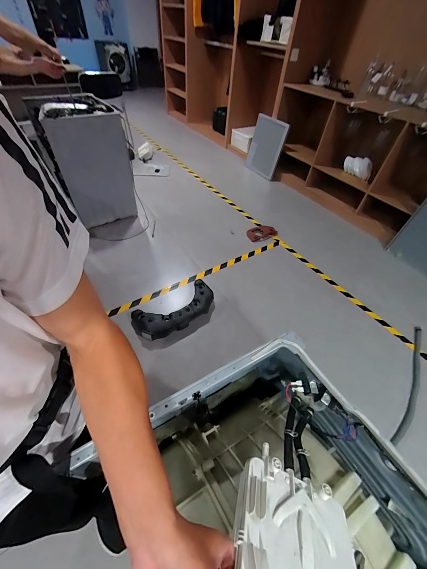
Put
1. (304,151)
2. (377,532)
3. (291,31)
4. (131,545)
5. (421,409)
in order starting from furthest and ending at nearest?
1. (304,151)
2. (291,31)
3. (421,409)
4. (377,532)
5. (131,545)

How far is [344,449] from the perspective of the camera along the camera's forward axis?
54.2cm

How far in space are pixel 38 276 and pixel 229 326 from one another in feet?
4.35

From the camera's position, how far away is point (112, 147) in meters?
1.68

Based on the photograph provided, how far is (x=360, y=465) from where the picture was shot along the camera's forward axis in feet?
1.70

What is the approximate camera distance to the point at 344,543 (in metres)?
0.32

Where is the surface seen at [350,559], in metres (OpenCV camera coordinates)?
(0.178, 0.359, 0.309)

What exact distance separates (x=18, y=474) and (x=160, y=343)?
1084 millimetres

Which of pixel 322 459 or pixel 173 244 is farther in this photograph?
pixel 173 244

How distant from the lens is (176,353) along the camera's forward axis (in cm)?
133.0

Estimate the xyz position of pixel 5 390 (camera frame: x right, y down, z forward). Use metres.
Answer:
(-0.213, 0.109, 0.242)

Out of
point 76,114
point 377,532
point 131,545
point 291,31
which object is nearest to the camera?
point 131,545

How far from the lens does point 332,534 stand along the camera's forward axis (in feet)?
1.05

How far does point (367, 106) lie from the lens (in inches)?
68.77

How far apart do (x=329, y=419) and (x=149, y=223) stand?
194.5 cm

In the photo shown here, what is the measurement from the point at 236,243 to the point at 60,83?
5.090ft

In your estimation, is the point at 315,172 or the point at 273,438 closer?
the point at 273,438

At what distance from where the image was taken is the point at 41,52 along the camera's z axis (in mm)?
1290

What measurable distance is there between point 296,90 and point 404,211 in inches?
54.42

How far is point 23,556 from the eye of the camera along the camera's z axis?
0.83 metres

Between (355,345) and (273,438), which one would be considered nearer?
(273,438)

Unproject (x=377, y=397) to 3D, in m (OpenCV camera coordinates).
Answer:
(0.874, 0.602, 1.258)

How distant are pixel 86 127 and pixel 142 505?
201.8cm
